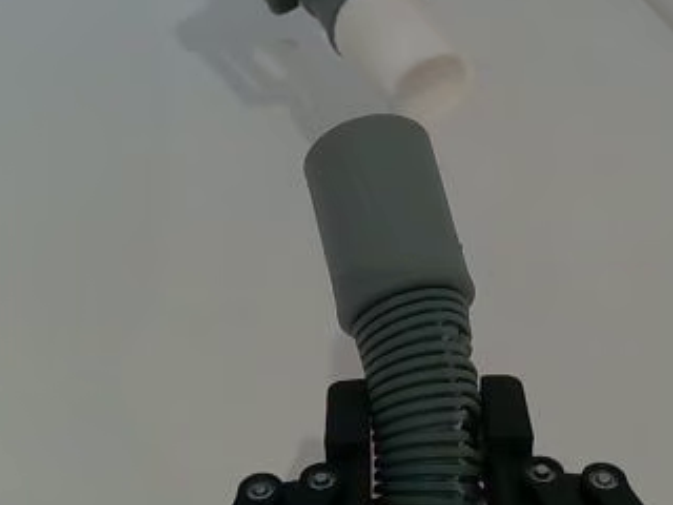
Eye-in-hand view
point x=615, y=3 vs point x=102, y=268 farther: point x=615, y=3
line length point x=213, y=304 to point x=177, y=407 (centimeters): 4.1
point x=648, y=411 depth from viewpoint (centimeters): 28.2
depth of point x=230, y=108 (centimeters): 34.8
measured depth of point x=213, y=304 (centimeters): 29.3
